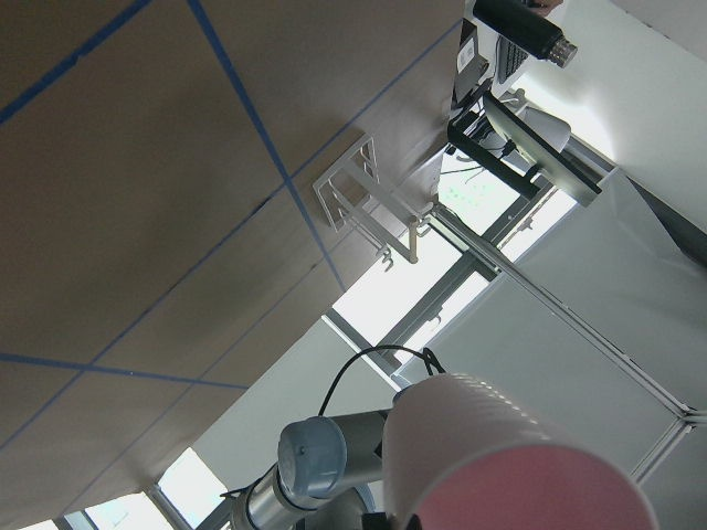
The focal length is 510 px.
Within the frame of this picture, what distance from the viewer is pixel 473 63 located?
3.704 ft

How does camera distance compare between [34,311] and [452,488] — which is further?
[34,311]

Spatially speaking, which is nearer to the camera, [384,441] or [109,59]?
[384,441]

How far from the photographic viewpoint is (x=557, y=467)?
0.166 metres

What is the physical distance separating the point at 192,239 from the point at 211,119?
0.197 m

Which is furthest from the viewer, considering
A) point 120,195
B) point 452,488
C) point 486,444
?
point 120,195

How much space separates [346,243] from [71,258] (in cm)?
72.9

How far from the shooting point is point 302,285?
3.880ft

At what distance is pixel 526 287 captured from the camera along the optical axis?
148.5cm

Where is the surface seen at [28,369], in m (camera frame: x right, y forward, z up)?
(-0.396, 0.622, -0.123)

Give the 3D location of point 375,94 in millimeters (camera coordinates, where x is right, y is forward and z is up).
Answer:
(32, 798, 270)

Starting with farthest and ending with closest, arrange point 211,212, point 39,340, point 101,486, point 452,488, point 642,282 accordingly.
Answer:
1. point 642,282
2. point 101,486
3. point 211,212
4. point 39,340
5. point 452,488

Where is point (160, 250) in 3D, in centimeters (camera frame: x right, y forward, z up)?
(-24.8, 65.8, 2.3)

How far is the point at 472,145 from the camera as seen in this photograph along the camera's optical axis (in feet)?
4.421

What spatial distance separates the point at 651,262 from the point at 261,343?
2470 mm

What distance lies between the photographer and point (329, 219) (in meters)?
1.016

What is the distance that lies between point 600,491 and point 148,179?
0.518 metres

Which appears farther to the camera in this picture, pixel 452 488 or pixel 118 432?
pixel 118 432

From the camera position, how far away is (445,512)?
187 millimetres

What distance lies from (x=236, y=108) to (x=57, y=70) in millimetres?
213

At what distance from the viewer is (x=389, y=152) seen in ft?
3.338

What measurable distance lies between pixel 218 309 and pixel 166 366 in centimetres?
14.0

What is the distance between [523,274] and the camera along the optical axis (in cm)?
148.4
